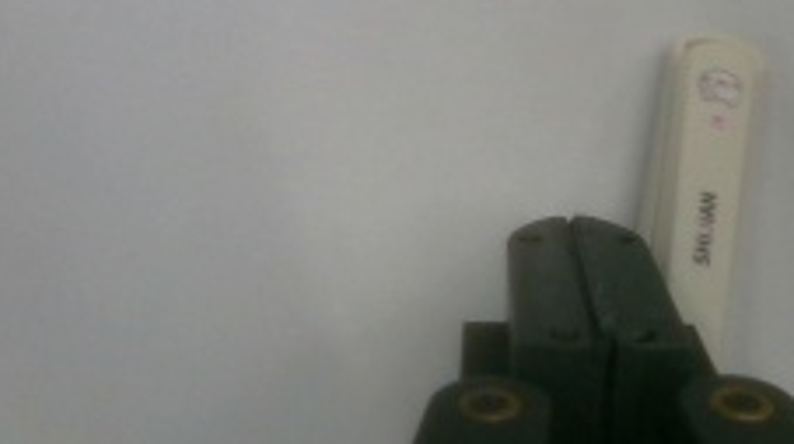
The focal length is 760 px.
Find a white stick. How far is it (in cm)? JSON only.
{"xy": [704, 183], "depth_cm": 12.2}
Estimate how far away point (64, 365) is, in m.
0.110
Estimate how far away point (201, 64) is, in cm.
12.4
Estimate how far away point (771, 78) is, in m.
0.130
